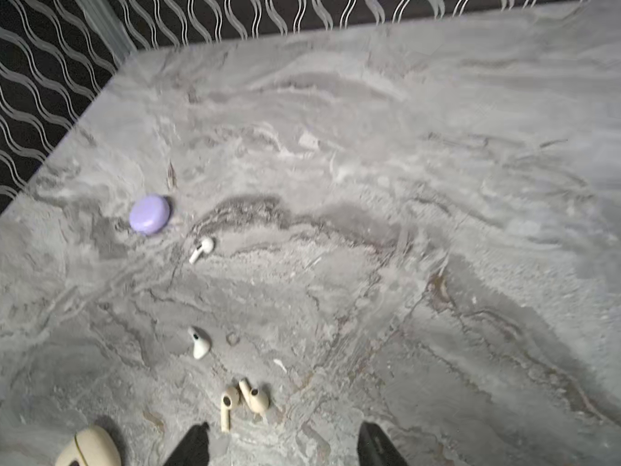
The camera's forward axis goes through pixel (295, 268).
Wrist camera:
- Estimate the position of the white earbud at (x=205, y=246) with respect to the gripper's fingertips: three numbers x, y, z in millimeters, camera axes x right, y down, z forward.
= [-81, -70, 231]
